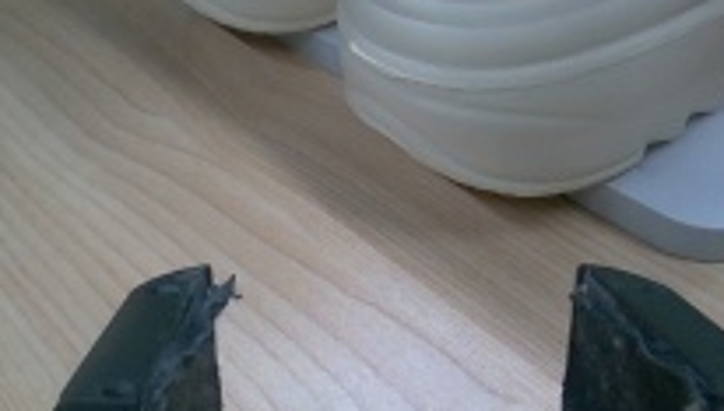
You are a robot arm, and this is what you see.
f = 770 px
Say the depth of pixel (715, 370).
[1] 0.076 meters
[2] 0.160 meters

1

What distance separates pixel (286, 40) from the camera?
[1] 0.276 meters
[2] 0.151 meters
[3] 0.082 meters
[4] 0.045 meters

1

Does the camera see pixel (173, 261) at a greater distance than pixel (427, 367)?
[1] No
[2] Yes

2

